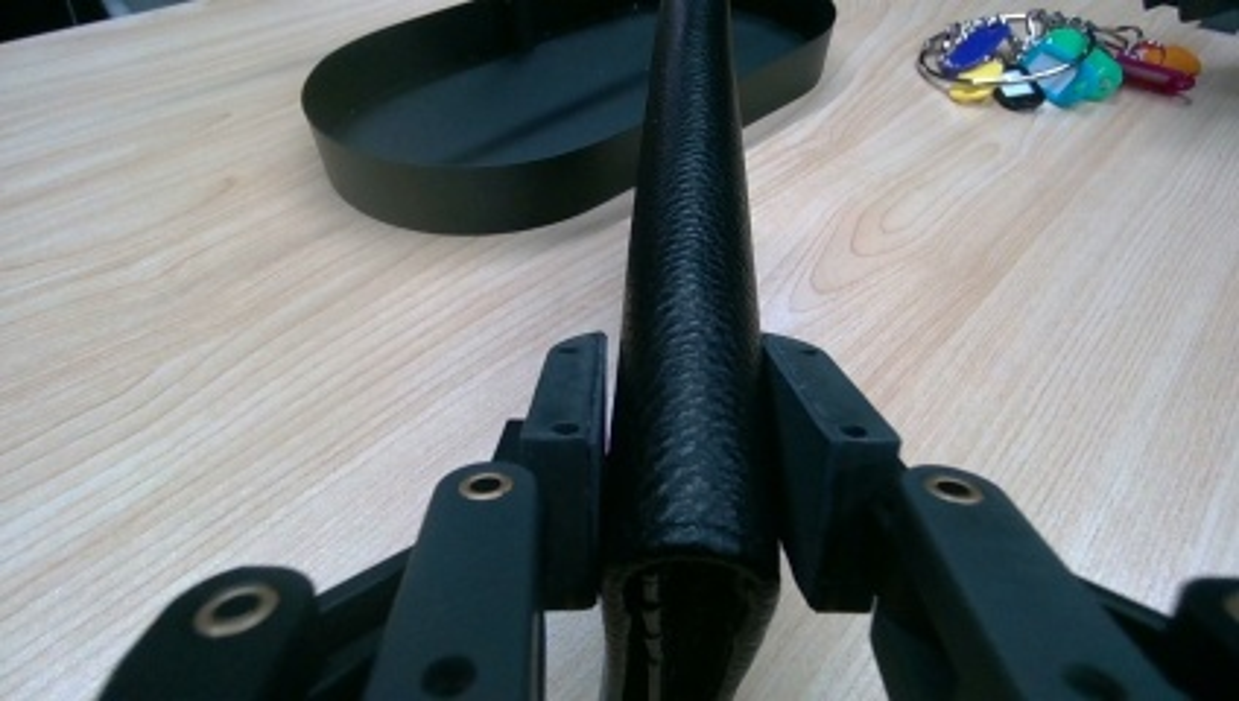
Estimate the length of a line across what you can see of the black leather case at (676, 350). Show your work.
Physical size ≈ 2.2 cm
Opposite edges: (620, 350), (761, 350)
Apparent size = 761 - 620 = 141 px
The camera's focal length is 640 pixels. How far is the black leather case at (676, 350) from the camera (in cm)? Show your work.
Depth = focal length · physical size / apparent size = 640 · 2.2 / 141 = 10.0 cm
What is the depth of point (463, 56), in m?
0.349
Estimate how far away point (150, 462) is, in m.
0.177
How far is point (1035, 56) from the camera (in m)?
0.345
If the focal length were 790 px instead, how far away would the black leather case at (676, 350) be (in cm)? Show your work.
Depth = focal length · physical size / apparent size = 790 · 2.2 / 141 = 12.3 cm
